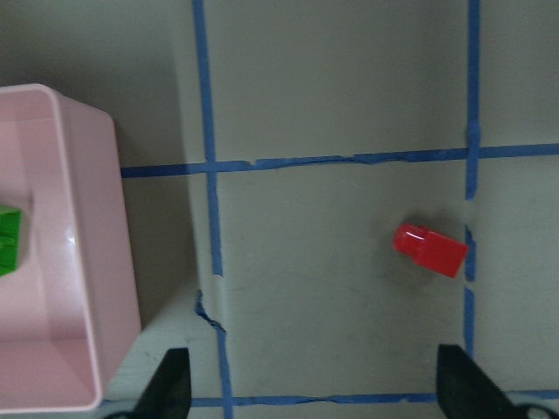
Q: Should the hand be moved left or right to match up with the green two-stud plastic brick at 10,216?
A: Left
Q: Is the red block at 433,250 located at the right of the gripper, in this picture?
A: Yes
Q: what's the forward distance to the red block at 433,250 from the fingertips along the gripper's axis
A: 18.4 centimeters
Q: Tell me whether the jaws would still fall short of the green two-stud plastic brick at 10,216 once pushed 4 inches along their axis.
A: Yes
